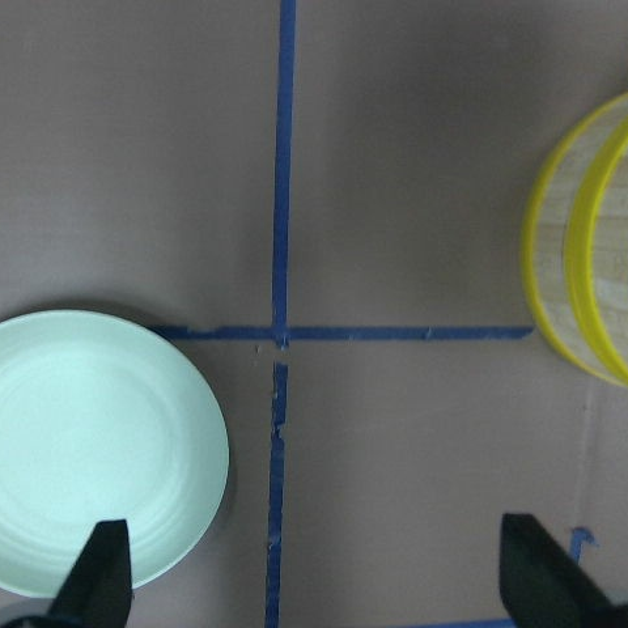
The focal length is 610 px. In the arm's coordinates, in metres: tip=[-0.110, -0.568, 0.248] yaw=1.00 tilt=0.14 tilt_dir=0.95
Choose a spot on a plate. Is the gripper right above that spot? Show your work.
Plate: pixel (67, 421)
Where the gripper would land: (233, 354)
Gap right in the picture ≈ -0.113 m
Gap up in the picture ≈ -0.042 m
Picture right, in the arm's axes = (cos(yaw), sin(yaw)) = (cos(1.00), sin(1.00)) = (0.540, 0.841)
Picture up, in the arm's axes = (-sin(yaw), cos(yaw)) = (-0.841, 0.540)
Move = gap right × picture right + gap up × picture up = -0.113 × (0.540, 0.841) + (-0.042) × (-0.841, 0.540) = (-0.026, -0.118) m
Target = tip + move = (-0.110, -0.568) + (-0.026, -0.118) = (-0.136, -0.686) m
Length of the move = √((-0.026)² + (-0.118)²) = 0.121 m
Lined up (within 0.02 m)? 0.121 ≥ 0.02, so no
